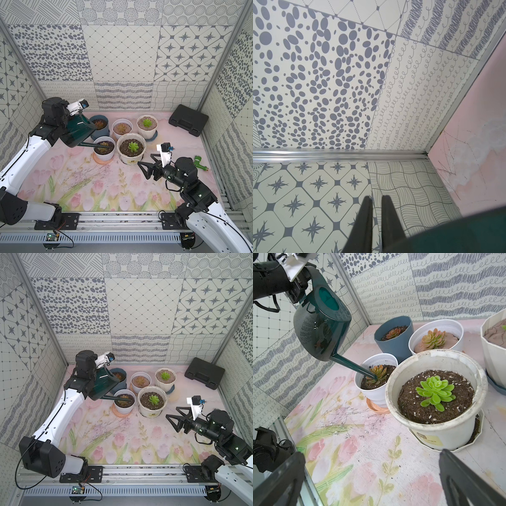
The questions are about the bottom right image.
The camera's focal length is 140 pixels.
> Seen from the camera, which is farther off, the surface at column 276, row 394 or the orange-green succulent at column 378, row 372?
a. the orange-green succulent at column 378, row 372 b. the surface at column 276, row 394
b
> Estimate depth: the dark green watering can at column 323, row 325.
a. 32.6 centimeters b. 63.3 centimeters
a
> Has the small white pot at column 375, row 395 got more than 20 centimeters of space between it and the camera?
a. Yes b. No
a
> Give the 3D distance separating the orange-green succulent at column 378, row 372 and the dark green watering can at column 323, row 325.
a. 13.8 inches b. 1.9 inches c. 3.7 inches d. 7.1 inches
d
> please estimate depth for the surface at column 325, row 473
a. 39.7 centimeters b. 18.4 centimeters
a
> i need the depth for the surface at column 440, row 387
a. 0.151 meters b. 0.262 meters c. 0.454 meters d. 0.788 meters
b
